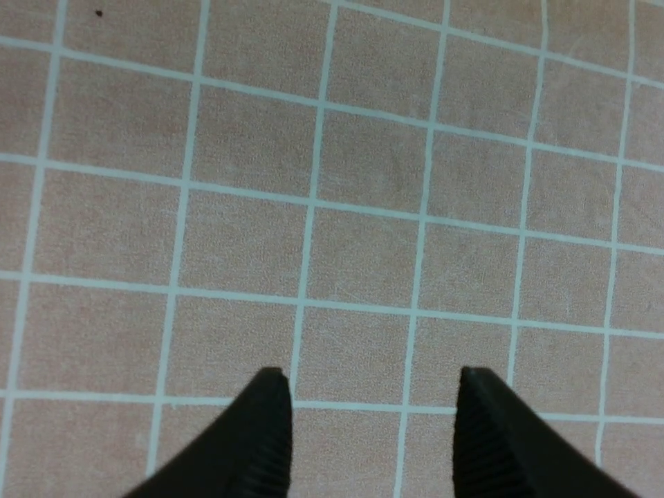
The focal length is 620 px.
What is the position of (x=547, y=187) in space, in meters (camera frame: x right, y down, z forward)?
(0.097, -0.028, 0.278)

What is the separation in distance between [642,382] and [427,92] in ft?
0.558

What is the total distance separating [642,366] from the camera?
0.290 meters

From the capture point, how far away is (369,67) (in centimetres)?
25.5

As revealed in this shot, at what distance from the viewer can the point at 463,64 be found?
0.876 ft

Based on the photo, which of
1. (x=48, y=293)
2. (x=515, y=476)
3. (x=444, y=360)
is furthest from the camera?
(x=444, y=360)

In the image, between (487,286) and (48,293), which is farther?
(487,286)

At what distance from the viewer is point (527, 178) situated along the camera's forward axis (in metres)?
0.275

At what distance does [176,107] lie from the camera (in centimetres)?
23.5

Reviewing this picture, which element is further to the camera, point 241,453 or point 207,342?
point 207,342

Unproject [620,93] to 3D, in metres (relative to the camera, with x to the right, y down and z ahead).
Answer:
(0.136, -0.074, 0.290)

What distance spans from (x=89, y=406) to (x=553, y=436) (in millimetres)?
182

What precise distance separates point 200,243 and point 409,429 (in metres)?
0.114

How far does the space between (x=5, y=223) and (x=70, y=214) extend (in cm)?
2.0

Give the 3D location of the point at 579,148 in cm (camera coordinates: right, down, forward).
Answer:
(11.4, -4.6, 28.3)

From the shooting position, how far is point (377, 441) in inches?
9.97

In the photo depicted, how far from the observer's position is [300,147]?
247 millimetres

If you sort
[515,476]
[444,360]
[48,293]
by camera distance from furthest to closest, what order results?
[444,360], [48,293], [515,476]

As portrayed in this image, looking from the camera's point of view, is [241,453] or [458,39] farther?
[458,39]

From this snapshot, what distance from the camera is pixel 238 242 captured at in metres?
0.240

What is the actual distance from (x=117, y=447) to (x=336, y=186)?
12.6cm

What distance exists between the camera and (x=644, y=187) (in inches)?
11.51

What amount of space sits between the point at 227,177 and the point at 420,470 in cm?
14.3
